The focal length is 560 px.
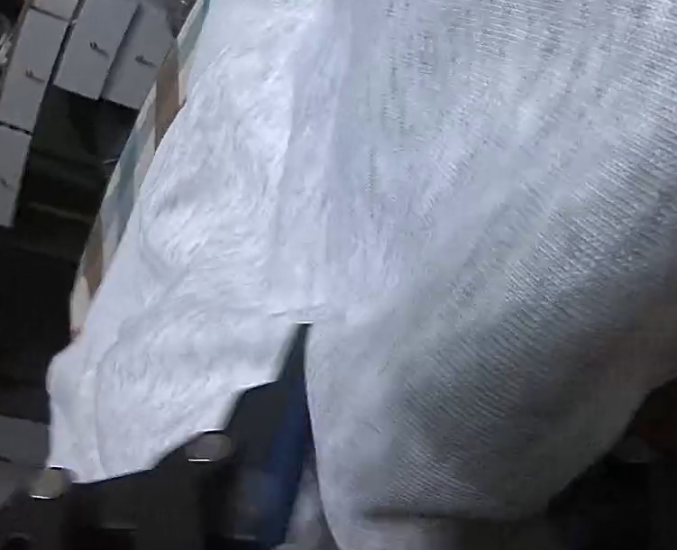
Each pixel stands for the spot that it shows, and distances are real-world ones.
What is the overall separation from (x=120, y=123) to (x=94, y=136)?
145mm

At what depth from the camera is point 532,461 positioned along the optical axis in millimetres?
67

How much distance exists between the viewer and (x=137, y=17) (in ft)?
4.33

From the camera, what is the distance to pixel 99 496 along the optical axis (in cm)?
7.6

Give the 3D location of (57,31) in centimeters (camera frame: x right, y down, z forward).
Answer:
(-79.9, -62.4, 127.9)

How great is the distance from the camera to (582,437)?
65mm

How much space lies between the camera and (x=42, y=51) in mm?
1309

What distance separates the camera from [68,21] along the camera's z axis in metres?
1.28

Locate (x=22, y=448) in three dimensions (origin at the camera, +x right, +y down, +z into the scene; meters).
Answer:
(-1.774, 1.013, 2.633)

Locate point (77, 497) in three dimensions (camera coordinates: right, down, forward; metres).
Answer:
(-0.041, 0.035, 0.074)

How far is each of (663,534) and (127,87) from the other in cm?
165.0

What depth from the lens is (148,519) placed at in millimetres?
67

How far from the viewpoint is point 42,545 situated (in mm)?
61

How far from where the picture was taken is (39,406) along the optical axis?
8.416ft
